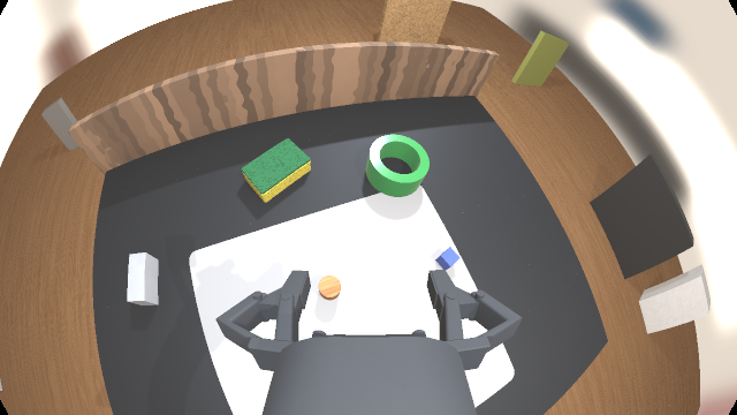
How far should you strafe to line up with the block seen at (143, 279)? Left: 35.3 centimeters.
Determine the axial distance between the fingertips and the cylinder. Approximately 16.2 centimeters.
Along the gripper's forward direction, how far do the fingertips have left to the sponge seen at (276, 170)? Approximately 29.9 centimeters.
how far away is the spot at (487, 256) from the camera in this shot Approximately 44.3 centimeters.
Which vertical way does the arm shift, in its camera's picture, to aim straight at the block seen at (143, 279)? Down.
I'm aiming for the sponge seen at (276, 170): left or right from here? Left.
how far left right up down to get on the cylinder Left: 5.4 centimeters and down: 14.8 centimeters.
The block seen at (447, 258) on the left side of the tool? No.
